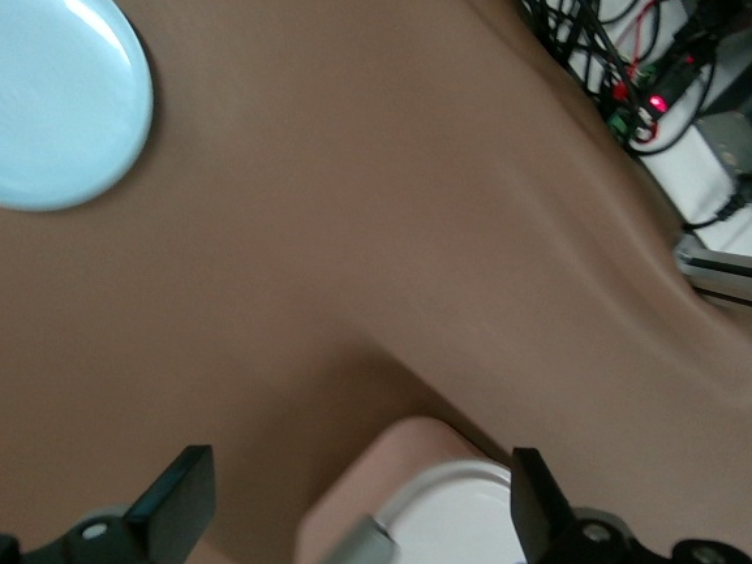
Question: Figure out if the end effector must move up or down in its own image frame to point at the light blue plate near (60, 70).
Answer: Up.

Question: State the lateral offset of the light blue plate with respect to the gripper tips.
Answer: 247 mm to the left.

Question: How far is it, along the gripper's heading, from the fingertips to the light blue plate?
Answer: 240 mm.

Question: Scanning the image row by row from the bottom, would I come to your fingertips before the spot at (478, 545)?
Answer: No.

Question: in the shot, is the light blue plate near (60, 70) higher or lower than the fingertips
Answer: Higher.

